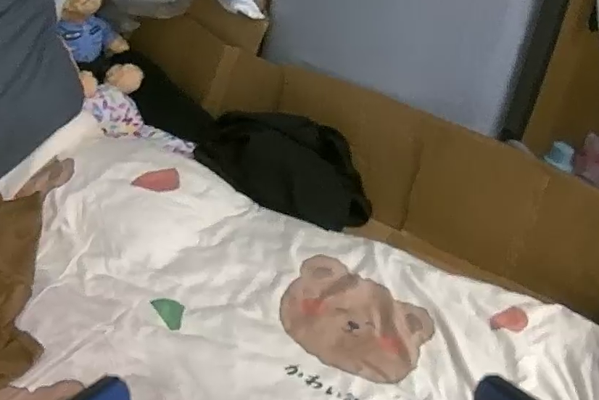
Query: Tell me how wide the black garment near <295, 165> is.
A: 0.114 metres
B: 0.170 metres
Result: B
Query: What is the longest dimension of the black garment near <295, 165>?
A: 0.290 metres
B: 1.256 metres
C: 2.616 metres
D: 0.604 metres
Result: A
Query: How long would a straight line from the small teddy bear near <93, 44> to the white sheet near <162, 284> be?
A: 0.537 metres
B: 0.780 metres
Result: A
